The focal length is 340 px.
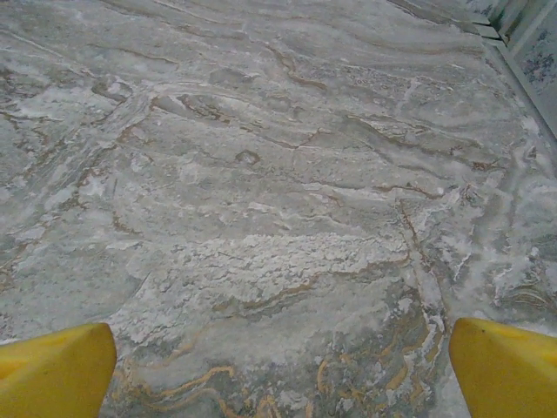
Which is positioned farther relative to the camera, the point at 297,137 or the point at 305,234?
the point at 297,137

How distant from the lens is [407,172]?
221mm

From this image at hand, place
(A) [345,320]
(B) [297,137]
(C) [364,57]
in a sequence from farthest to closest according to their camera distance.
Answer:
(C) [364,57]
(B) [297,137]
(A) [345,320]

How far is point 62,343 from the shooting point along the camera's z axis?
78 mm

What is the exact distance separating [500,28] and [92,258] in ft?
1.638

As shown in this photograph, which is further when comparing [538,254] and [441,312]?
[538,254]

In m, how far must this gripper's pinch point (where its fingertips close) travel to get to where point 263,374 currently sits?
0.061

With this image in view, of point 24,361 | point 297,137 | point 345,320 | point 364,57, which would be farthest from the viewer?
point 364,57

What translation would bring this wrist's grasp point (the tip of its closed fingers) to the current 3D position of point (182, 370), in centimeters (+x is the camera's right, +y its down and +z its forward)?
(-4.1, 3.1, 4.6)

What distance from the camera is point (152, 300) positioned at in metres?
0.153

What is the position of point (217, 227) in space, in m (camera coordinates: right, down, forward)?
(-0.033, 0.010, 0.178)

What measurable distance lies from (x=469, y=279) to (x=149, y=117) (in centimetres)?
21.2

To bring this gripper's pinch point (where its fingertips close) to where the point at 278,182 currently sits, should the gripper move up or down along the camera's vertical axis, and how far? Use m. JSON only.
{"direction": "up", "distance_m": 0.051}

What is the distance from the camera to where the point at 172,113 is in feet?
0.721

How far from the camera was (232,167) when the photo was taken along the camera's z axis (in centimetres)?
20.2

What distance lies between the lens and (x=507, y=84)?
0.989ft

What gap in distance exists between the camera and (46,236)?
162 millimetres

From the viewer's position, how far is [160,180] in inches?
7.46

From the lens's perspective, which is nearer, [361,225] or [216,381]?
[216,381]

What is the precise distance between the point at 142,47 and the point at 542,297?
307 millimetres

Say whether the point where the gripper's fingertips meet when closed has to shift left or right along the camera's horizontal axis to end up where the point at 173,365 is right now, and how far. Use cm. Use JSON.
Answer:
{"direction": "left", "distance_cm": 4.5}

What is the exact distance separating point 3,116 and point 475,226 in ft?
0.948

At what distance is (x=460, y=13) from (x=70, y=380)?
461 mm

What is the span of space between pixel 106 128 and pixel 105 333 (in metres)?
0.153

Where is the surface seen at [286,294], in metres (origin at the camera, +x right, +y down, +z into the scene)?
(0.003, 0.041, 0.164)

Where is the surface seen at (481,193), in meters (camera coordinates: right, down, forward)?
(0.132, -0.010, 0.220)

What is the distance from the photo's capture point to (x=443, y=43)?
12.82 inches
